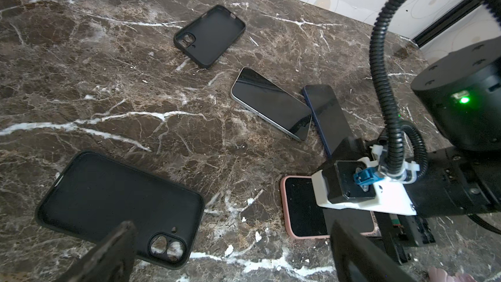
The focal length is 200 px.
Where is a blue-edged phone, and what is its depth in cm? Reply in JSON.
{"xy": [333, 126], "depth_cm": 35.1}
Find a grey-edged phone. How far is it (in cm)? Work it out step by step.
Pixel: (263, 97)
Edges: (236, 80), (308, 127)
Apparent span = √((308 − 236)² + (127 − 80)²) = 86 px
Physical span ≈ 14.4 cm
Distance from the camera = focal length × physical span ÷ apparent span = 200 × 14.4 ÷ 86 = 33.5 cm
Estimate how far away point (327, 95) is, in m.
0.380
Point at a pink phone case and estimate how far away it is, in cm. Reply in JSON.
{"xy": [284, 196], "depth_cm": 26.3}
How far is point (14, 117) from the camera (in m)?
0.212
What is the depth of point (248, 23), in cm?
41.3
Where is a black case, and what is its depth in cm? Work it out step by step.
Pixel: (101, 192)
Edges: (53, 184), (196, 232)
Apparent span = √((196 − 53)² + (232 − 184)²) = 151 px
Physical span ≈ 15.2 cm
Distance from the camera = focal length × physical span ÷ apparent span = 200 × 15.2 ÷ 151 = 20.1 cm
